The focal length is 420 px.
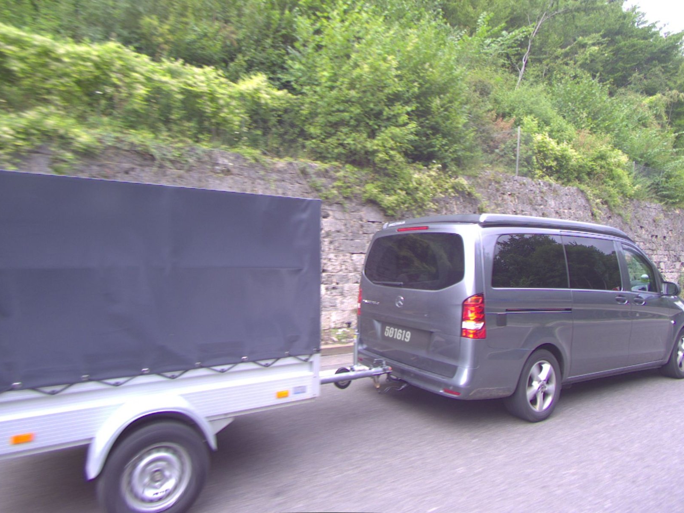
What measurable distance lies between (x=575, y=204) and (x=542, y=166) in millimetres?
1855

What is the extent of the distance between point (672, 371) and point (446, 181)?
5.87 metres

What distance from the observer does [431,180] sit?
32.9 ft

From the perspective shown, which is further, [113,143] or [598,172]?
[598,172]

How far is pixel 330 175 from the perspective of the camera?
861 cm

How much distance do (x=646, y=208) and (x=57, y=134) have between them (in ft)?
63.2

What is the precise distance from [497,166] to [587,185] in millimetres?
4646

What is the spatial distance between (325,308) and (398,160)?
7314 millimetres

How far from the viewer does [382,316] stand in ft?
10.0

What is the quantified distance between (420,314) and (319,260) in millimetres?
999

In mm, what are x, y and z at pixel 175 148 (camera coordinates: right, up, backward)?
(-2771, 1731, -6970)

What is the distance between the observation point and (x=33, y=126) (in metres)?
5.94

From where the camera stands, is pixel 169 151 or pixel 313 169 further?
pixel 313 169

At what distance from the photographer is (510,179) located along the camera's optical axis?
12.0 metres

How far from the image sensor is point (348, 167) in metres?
8.79

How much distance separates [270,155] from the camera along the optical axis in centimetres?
837

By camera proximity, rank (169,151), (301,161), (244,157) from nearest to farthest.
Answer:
1. (169,151)
2. (244,157)
3. (301,161)

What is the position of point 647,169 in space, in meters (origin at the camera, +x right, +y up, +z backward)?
(13.73, 3.78, -19.26)

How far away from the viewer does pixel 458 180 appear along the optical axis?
416 inches

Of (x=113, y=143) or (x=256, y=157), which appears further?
(x=256, y=157)

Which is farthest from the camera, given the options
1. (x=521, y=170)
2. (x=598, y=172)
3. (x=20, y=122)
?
(x=598, y=172)

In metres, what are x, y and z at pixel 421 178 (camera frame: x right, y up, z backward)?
(1.81, 1.71, -9.63)

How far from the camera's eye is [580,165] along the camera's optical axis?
1468 centimetres
